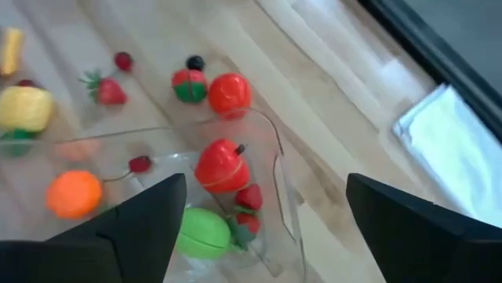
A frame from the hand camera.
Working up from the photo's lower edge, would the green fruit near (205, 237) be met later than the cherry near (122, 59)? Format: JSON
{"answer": "no"}
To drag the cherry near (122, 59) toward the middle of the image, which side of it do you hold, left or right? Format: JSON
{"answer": "right"}
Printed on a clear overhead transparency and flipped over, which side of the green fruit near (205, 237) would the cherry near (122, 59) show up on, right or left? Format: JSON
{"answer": "right"}
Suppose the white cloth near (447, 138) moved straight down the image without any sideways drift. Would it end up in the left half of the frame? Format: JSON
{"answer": "no"}
